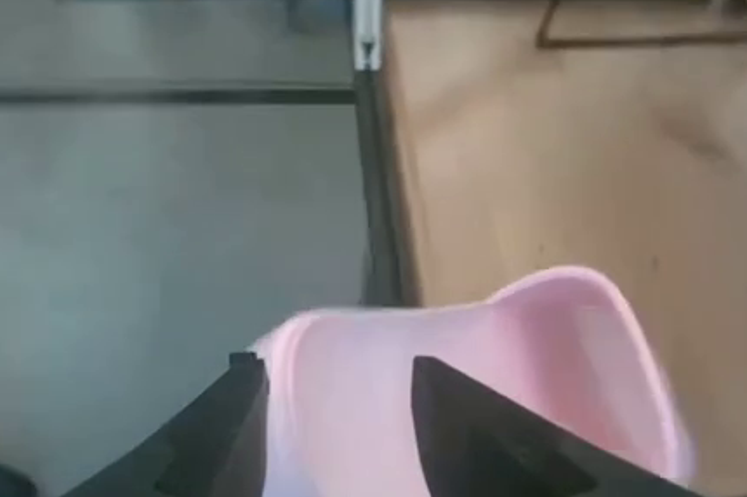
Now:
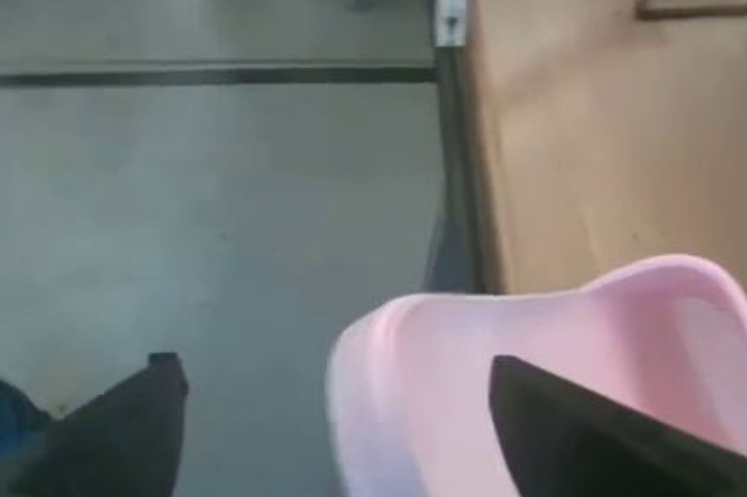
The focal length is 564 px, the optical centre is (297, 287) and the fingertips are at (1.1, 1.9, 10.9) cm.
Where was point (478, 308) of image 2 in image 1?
[382, 322]
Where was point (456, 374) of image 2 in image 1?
[361, 389]
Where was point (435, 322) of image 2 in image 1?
[335, 339]
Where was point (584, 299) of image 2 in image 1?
[487, 311]
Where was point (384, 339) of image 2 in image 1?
[284, 358]
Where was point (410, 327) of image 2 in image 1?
[309, 345]
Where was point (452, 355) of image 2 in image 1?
[356, 370]
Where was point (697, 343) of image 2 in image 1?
[596, 348]
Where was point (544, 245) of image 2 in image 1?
[458, 259]
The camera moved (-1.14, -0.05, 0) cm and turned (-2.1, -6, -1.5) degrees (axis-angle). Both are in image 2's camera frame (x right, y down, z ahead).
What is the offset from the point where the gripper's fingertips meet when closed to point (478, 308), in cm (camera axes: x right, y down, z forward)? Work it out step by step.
Same point in image 1: (382, 322)
Lens distortion: small
Without the rotation = (382, 322) rotated by (2.1, 6, 1.5) degrees = (443, 305)
Disparity in x = 443 − 478 = -35 px
Pixels from centre = 443 − 297 = 146 px
Depth = (focal length × move right − pixels from centre × move ahead) / disparity = (564 × (-1.14) − 146 × 0) / (-35) = (-642.96 − 0) / (-35) = -642.96 / (-35) = 18.4 cm
Right of the camera = (x − centre x) × depth / focal length = (478 − 297) × 18.4 / 564 = 5.9 cm
Down from the camera = (y − centre y) × depth / focal length = (308 − 287) × 18.4 / 564 = 0.7 cm
Offset = (right, down, depth) − fingertips = (5.9, 0.7, 18.4) − (1.1, 1.9, 10.9) = (4.8, -1.2, 7.5) cm
Between the fingers? no
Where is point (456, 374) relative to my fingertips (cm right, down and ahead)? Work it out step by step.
Same point in image 1: (361, 389)
Lens distortion: small
Without the rotation = (361, 389) rotated by (2.1, 6, 1.5) degrees = (419, 372)
Disparity in x = 419 − 456 = -37 px
Pixels from centre = 419 − 297 = 122 px
Depth = (focal length × move right − pixels from centre × move ahead) / disparity = (564 × (-1.14) − 122 × 0) / (-37) = (-642.96 − 0) / (-37) = -642.96 / (-37) = 17.4 cm
Right of the camera = (x − centre x) × depth / focal length = (456 − 297) × 17.4 / 564 = 4.9 cm
Down from the camera = (y − centre y) × depth / focal length = (374 − 287) × 17.4 / 564 = 2.7 cm
Offset = (right, down, depth) − fingertips = (4.9, 2.7, 17.4) − (1.1, 1.9, 10.9) = (3.8, 0.8, 6.5) cm
Between the fingers? no
